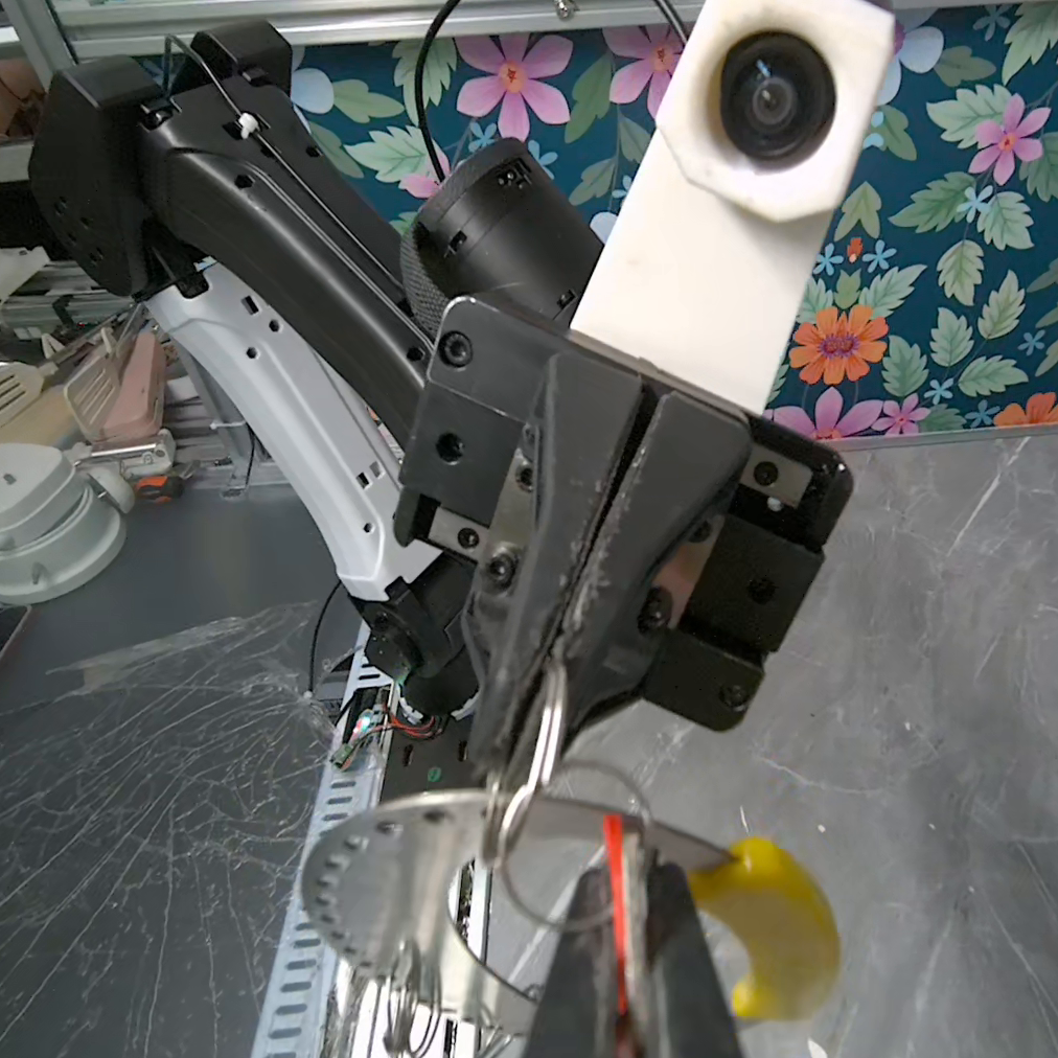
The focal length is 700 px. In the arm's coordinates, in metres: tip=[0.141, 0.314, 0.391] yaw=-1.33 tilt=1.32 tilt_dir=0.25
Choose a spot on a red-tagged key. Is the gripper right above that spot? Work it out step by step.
Red-tagged key: at (612, 844)
Going straight down, the gripper lands at: (618, 902)
Offset right in the image ≈ 0.000 m
Offset up in the image ≈ 0.003 m
Image right, in the arm's axes = (cos(yaw), sin(yaw)) = (cos(-1.33), sin(-1.33)) = (0.238, -0.971)
Image up, in the arm's axes = (-sin(yaw), cos(yaw)) = (0.971, 0.238)
Move = offset right × image right + offset up × image up = 0.000 × (0.238, -0.971) + 0.003 × (0.971, 0.238) = (0.003, 0.001) m
Target = tip + move = (0.141, 0.314) + (0.003, 0.001) = (0.144, 0.315) m
Length of the move = √(0.003² + 0.001²) = 0.003 m
Lined up (within 0.02 m)? 0.003 < 0.02, so yes
